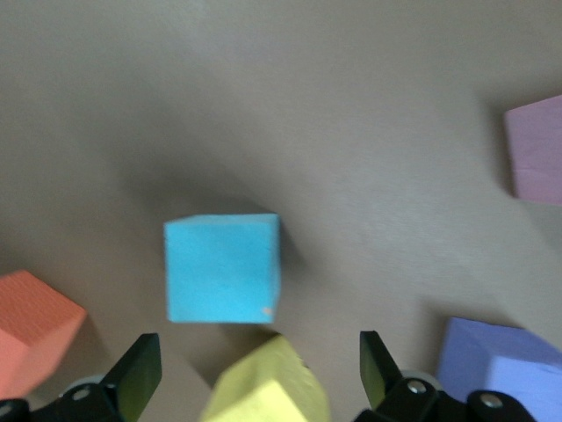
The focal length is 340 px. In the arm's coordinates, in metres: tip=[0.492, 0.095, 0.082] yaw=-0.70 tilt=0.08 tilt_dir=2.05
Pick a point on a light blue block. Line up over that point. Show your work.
Light blue block: at (223, 265)
Going straight down, the gripper lands at: (266, 316)
Gap right in the picture ≈ -0.022 m
Gap up in the picture ≈ 0.028 m
Picture right, in the arm's axes = (cos(yaw), sin(yaw)) = (cos(-0.70), sin(-0.70)) = (0.765, -0.644)
Picture up, in the arm's axes = (-sin(yaw), cos(yaw)) = (0.644, 0.765)
Move = gap right × picture right + gap up × picture up = -0.022 × (0.765, -0.644) + 0.028 × (0.644, 0.765) = (0.001, 0.036) m
Target = tip + move = (0.492, 0.095) + (0.001, 0.036) = (0.493, 0.131) m
Distance to move = √(0.001² + 0.036²) = 0.036 m
Lined up before moving (within 0.02 m)? 0.036 ≥ 0.02, so no
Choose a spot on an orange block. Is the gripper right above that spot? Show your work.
Orange block: at (41, 321)
Going straight down, the gripper lands at: (266, 316)
Gap right in the picture ≈ -0.156 m
Gap up in the picture ≈ -0.018 m
Picture right, in the arm's axes = (cos(yaw), sin(yaw)) = (cos(-0.70), sin(-0.70)) = (0.765, -0.644)
Picture up, in the arm's axes = (-sin(yaw), cos(yaw)) = (0.644, 0.765)
Move = gap right × picture right + gap up × picture up = -0.156 × (0.765, -0.644) + (-0.018) × (0.644, 0.765) = (-0.131, 0.087) m
Target = tip + move = (0.492, 0.095) + (-0.131, 0.087) = (0.361, 0.182) m
Distance to move = √((-0.131)² + 0.087²) = 0.157 m
Lined up (within 0.02 m)? 0.157 ≥ 0.02, so no
